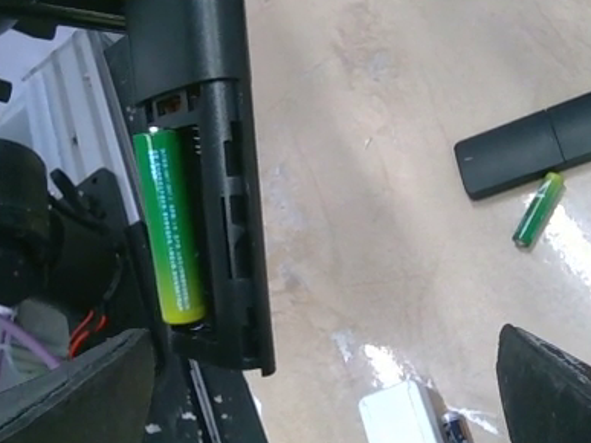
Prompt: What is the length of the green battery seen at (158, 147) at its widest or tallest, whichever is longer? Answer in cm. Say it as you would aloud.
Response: four centimetres

